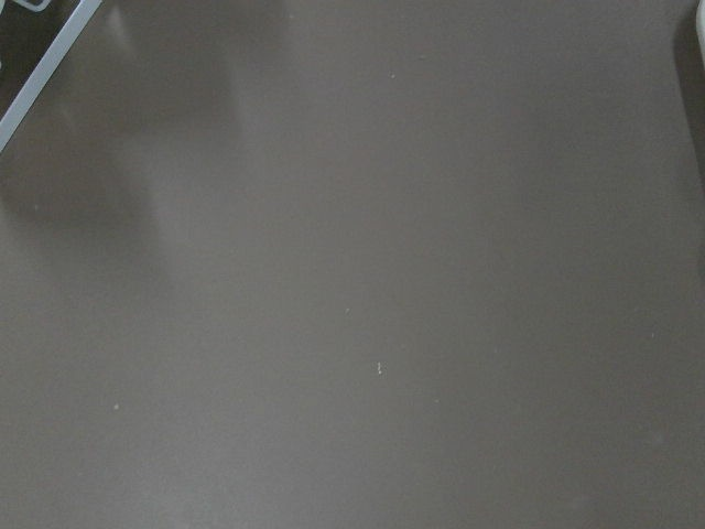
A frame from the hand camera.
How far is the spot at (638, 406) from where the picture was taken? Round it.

Roughly 13 inches.

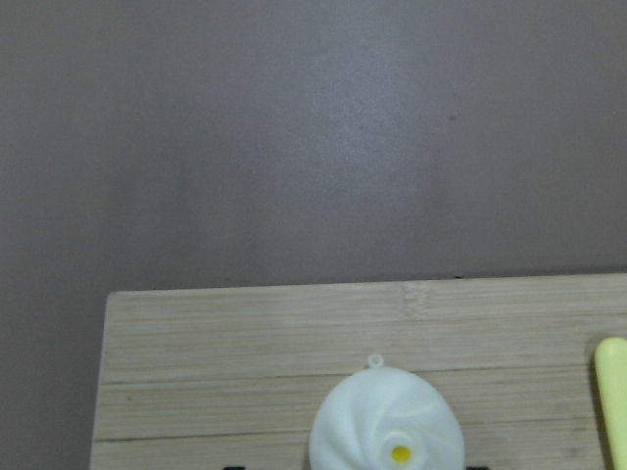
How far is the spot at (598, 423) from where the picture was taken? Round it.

Roughly 8 inches.

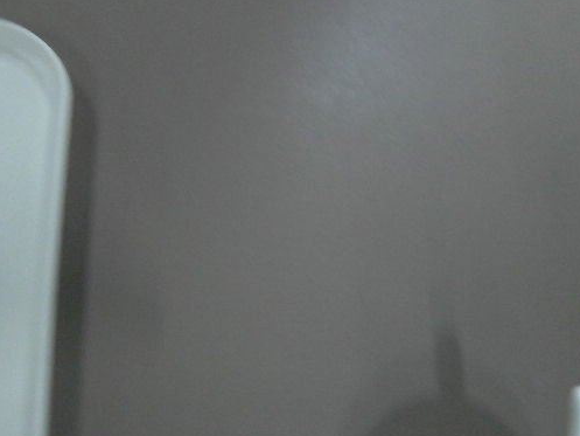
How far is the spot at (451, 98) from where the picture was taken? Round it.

Roughly 14 inches.

